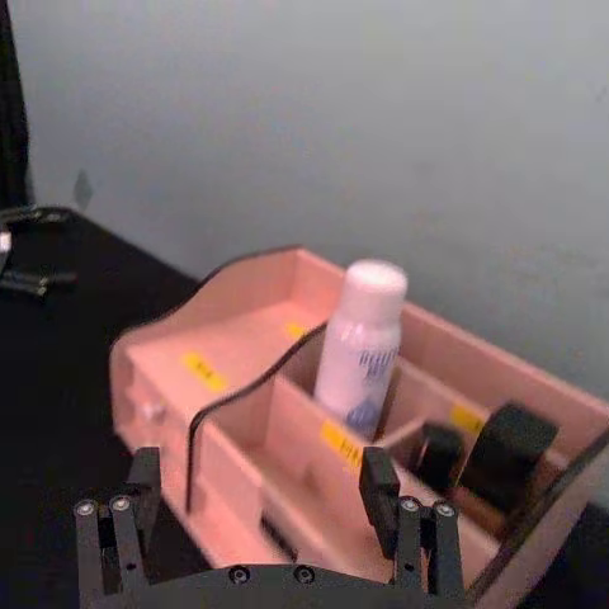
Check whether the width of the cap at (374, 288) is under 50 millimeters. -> yes
